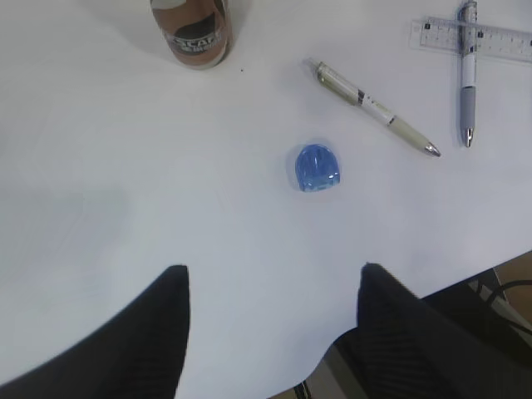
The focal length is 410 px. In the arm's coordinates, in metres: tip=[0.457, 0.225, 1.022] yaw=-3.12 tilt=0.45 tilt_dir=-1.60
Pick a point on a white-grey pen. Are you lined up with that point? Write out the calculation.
White-grey pen: pixel (338, 85)
Spot straight below the gripper: (264, 244)
Offset right in the picture ≈ 0.066 m
Offset up in the picture ≈ 0.145 m
Picture right, in the arm's axes = (cos(yaw), sin(yaw)) = (cos(-3.12), sin(-3.12)) = (-1.000, -0.022)
Picture up, in the arm's axes = (-sin(yaw), cos(yaw)) = (0.022, -1.000)
Move = offset right × picture right + offset up × picture up = 0.066 × (-1.000, -0.022) + 0.145 × (0.022, -1.000) = (-0.063, -0.146) m
Target = tip + move = (0.457, 0.225) + (-0.063, -0.146) = (0.394, 0.079) m
Distance to move = √((-0.063)² + (-0.146)²) = 0.159 m
Lined up (within 0.02 m)? 0.159 ≥ 0.02, so no
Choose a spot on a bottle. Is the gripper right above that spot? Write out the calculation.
Bottle: pixel (194, 27)
Spot straight below the gripper: (264, 244)
Offset right in the picture ≈ -0.053 m
Offset up in the picture ≈ 0.162 m
Picture right, in the arm's axes = (cos(yaw), sin(yaw)) = (cos(-3.12), sin(-3.12)) = (-1.000, -0.022)
Picture up, in the arm's axes = (-sin(yaw), cos(yaw)) = (0.022, -1.000)
Move = offset right × picture right + offset up × picture up = -0.053 × (-1.000, -0.022) + 0.162 × (0.022, -1.000) = (0.057, -0.161) m
Target = tip + move = (0.457, 0.225) + (0.057, -0.161) = (0.514, 0.064) m
Distance to move = √(0.057² + (-0.161)²) = 0.171 m
Lined up (within 0.02 m)? 0.171 ≥ 0.02, so no
